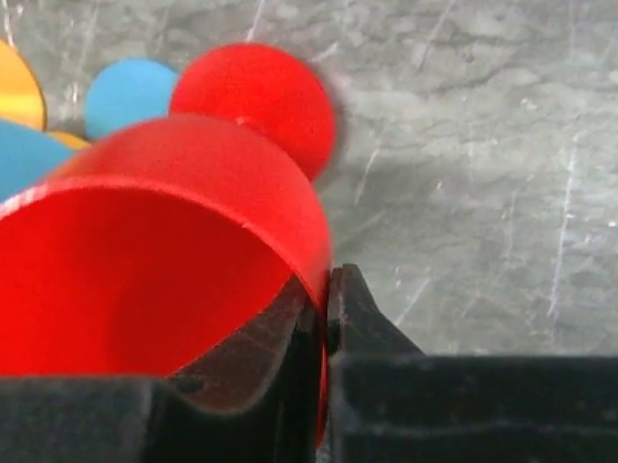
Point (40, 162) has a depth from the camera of 19.7 cm.
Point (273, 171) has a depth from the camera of 13.2 cm.
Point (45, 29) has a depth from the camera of 30.7 cm.
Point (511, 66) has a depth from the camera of 23.9 cm.
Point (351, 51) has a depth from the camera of 25.9 cm.
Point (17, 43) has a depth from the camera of 31.6 cm.
